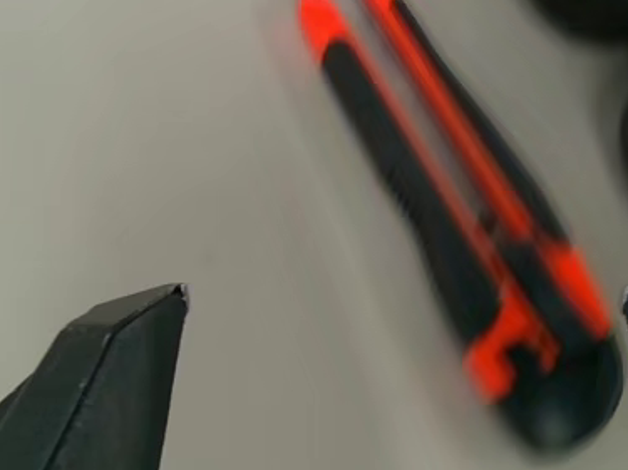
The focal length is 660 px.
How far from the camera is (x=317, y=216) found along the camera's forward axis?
0.170 m

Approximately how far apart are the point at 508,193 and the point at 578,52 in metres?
0.064

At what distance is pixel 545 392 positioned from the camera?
0.153 meters

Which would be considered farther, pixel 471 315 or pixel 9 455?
pixel 471 315

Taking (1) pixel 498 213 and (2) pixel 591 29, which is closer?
(1) pixel 498 213

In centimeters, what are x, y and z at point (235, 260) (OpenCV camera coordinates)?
(-1.9, 0.6, 16.4)

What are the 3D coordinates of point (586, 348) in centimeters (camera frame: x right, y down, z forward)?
(6.4, 2.7, 15.0)

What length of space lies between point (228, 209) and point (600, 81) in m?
0.115

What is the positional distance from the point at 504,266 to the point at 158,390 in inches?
3.77

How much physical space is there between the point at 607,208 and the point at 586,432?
0.062 meters

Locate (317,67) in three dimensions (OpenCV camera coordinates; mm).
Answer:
(1, -46, 187)

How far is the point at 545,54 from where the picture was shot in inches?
7.66

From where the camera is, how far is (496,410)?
0.157 meters

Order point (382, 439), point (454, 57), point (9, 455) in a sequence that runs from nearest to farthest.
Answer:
point (9, 455) < point (382, 439) < point (454, 57)

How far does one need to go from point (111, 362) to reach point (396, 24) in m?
0.138

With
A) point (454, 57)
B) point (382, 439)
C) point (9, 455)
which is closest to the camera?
point (9, 455)

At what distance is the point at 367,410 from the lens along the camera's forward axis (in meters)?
0.154

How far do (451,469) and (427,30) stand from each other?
0.402 feet

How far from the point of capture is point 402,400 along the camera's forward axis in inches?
6.14

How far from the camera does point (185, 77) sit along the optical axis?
0.598 feet

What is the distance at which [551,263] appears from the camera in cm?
15.4

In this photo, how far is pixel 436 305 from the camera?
0.539ft
